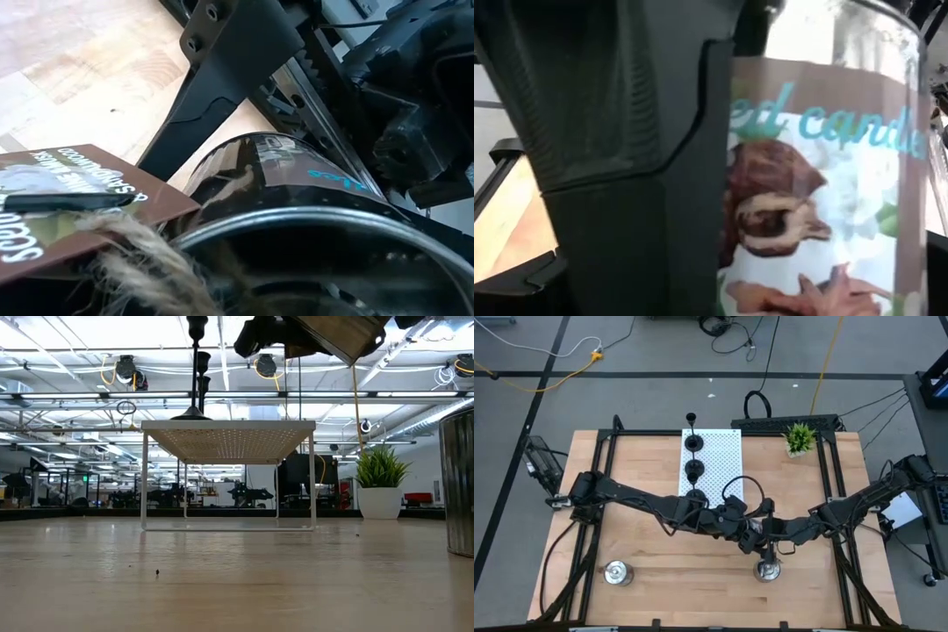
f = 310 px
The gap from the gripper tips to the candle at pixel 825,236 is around 6 centimeters.
